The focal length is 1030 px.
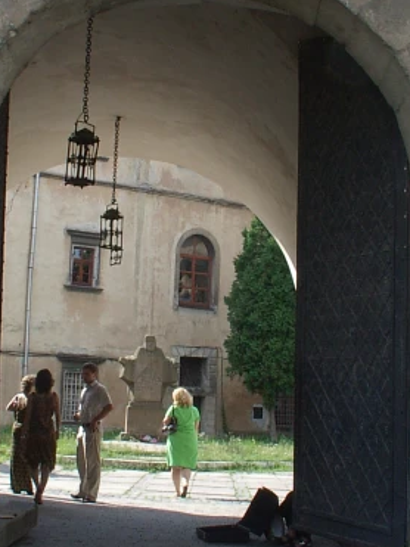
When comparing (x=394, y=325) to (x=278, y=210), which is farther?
(x=278, y=210)

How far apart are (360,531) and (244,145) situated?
3961 mm

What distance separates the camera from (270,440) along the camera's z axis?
23002 mm

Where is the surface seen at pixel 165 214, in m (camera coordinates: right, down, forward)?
(-0.92, -1.38, 24.13)

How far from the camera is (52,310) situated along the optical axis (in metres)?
22.6

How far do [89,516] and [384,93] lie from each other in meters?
4.36

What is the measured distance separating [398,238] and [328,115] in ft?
3.68

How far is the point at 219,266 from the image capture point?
2494 cm

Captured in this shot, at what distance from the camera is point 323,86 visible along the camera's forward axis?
6.01 meters

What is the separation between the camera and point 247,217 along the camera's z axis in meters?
25.1

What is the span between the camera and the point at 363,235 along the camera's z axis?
5.48 m

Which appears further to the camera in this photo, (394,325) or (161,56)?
(161,56)

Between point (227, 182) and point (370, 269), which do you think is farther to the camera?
point (227, 182)

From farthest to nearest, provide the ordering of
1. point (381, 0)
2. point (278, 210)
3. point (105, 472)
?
point (105, 472), point (278, 210), point (381, 0)

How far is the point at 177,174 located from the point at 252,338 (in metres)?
4.23

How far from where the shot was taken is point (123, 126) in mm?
9150

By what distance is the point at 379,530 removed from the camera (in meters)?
5.10

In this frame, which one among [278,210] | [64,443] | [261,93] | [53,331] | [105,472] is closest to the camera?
[261,93]

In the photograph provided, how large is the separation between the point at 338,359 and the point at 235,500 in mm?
4805

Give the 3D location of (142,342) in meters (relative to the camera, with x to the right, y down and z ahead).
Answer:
(-1.42, 1.57, 23.35)

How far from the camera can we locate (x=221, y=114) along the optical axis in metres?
8.06

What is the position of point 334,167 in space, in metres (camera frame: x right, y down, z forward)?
(0.73, -0.60, 5.83)

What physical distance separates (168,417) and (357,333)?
5.30m
